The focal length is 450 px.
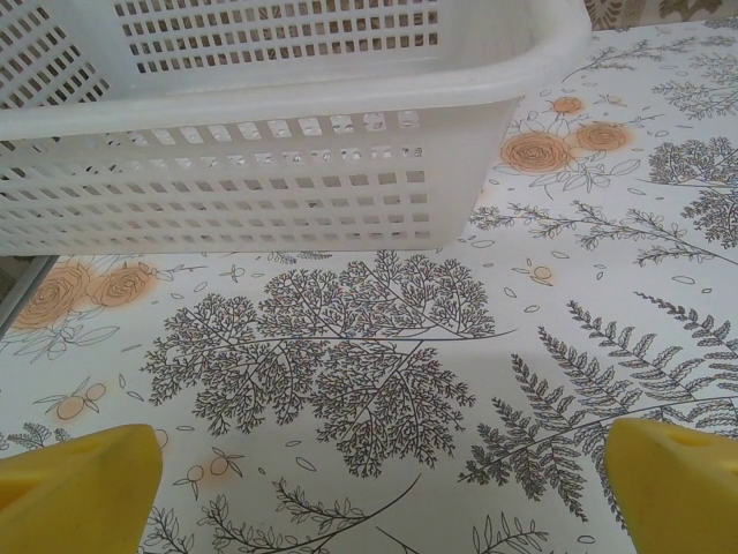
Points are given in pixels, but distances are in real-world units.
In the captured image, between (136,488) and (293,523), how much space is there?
0.081 meters

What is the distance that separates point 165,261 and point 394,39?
242 millimetres

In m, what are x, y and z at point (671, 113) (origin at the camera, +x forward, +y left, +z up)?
(0.271, -0.182, 0.100)

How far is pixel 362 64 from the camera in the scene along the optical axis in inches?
14.07

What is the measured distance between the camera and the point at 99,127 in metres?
0.138

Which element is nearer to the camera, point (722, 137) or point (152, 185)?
point (152, 185)

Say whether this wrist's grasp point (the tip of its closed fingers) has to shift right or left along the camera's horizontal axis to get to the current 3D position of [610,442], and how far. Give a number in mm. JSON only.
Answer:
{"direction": "right", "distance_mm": 47}

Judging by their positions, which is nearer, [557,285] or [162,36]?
[557,285]

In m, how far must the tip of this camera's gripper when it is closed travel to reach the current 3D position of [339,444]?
0.080

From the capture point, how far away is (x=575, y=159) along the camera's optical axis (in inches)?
10.03

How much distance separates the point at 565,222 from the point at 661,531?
171 mm

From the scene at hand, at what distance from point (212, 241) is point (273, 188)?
0.067 metres

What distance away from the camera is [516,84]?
4.59 inches

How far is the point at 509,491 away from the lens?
0.150m

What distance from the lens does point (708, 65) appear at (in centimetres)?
30.0

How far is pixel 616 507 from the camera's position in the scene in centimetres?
14.3

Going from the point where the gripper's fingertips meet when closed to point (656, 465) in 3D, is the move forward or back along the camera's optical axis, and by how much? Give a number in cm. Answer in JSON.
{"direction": "back", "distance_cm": 1.7}

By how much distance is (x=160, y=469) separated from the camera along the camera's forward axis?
0.095 metres

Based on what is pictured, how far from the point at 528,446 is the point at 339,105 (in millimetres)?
130

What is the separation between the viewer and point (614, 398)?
165 mm

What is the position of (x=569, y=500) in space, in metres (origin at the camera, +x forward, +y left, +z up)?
(0.146, -0.064, -0.073)

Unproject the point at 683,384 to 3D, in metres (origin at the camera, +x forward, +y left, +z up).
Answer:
(0.165, -0.115, -0.040)

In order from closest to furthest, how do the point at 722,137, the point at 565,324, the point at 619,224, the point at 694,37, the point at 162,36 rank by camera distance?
the point at 565,324
the point at 619,224
the point at 722,137
the point at 694,37
the point at 162,36

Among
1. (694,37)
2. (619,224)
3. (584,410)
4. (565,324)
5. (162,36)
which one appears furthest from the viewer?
(162,36)

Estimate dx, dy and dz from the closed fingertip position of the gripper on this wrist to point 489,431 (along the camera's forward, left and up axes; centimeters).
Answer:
(7.0, -4.1, -2.2)

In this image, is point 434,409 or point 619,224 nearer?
point 434,409

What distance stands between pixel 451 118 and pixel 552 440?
0.379 feet
